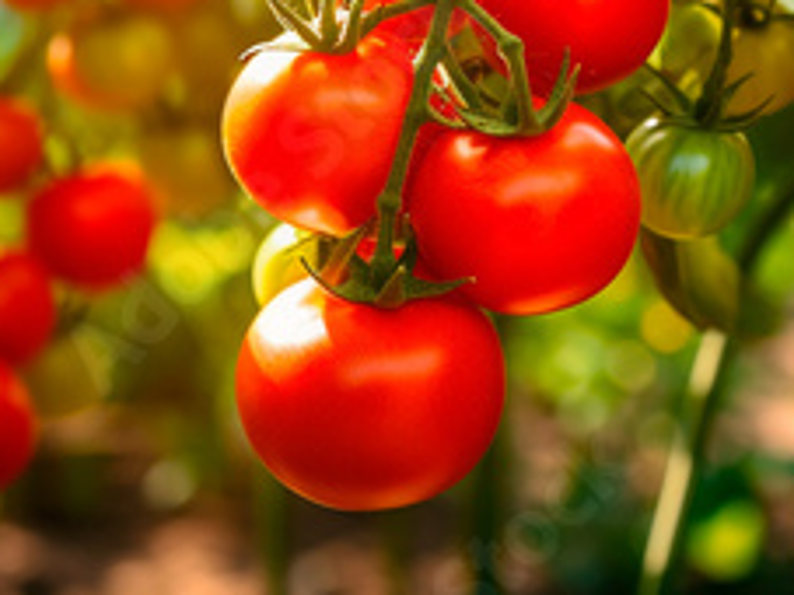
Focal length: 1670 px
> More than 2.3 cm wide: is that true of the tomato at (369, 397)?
yes
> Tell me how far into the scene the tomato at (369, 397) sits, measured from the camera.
36.1 cm
